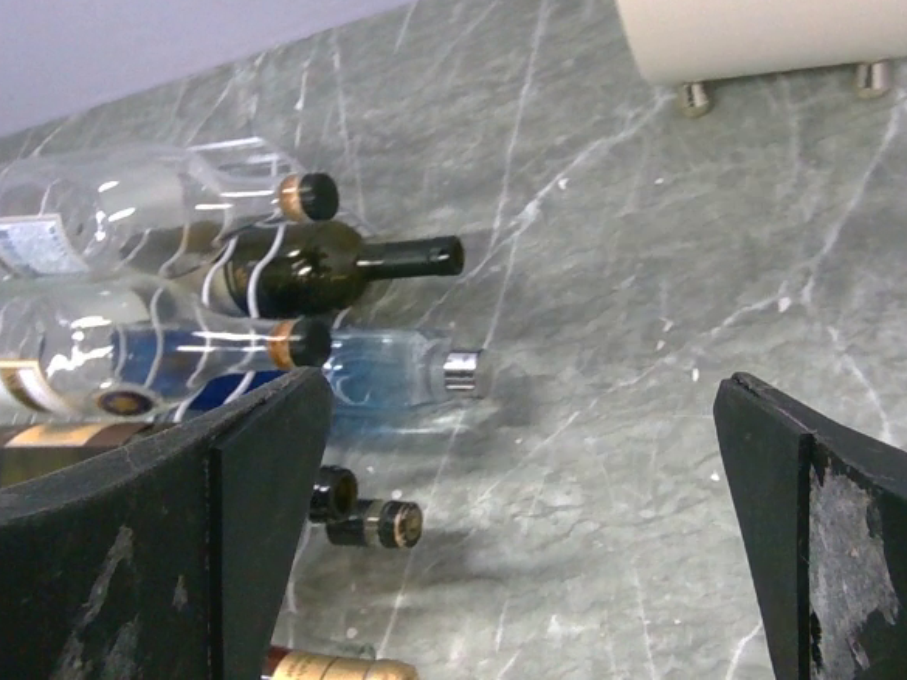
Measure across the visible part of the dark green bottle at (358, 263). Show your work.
Real span ≈ 17.4 cm
Endpoints: (211, 280), (464, 252)
Span in the image = √((464 - 211)² + (280 - 252)²) = 255 px
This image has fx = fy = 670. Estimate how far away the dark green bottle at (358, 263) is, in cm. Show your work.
Depth = focal length × real span / span in the image = 670 × 17.4 / 255 = 45.7 cm
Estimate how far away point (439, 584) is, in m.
0.448
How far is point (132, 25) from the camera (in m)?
0.686
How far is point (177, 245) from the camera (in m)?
0.452
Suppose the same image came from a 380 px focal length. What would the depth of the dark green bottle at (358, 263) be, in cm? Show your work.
Depth = focal length × real span / span in the image = 380 × 17.4 / 255 = 25.9 cm
